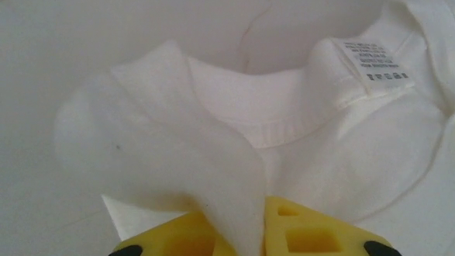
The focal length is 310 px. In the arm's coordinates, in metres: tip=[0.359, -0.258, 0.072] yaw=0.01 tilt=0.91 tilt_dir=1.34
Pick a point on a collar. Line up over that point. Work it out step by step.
Collar: pixel (271, 133)
Spot straight below the gripper: (221, 219)
Error right in the image ≈ 0.019 m
Error up in the image ≈ 0.037 m
Image right, in the arm's axes = (cos(yaw), sin(yaw)) = (cos(0.01), sin(0.01)) = (1.000, 0.010)
Image up, in the arm's axes = (-sin(yaw), cos(yaw)) = (-0.010, 1.000)
Move = error right × image right + error up × image up = 0.019 × (1.000, 0.010) + 0.037 × (-0.010, 1.000) = (0.019, 0.037) m
Goal = tip + move = (0.359, -0.258) + (0.019, 0.037) = (0.378, -0.221) m
Distance to move = √(0.019² + 0.037²) = 0.042 m
Lined up already (within 0.02 m)? 0.042 ≥ 0.02, so no
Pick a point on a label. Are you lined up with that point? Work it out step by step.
Label: pixel (376, 61)
Spot straight below the gripper: (221, 219)
Error right in the image ≈ 0.052 m
Error up in the image ≈ 0.058 m
Image right, in the arm's axes = (cos(yaw), sin(yaw)) = (cos(0.01), sin(0.01)) = (1.000, 0.010)
Image up, in the arm's axes = (-sin(yaw), cos(yaw)) = (-0.010, 1.000)
Move = error right × image right + error up × image up = 0.052 × (1.000, 0.010) + 0.058 × (-0.010, 1.000) = (0.051, 0.059) m
Goal = tip + move = (0.359, -0.258) + (0.051, 0.059) = (0.410, -0.199) m
Distance to move = √(0.051² + 0.059²) = 0.078 m
Lined up (within 0.02 m)? 0.078 ≥ 0.02, so no
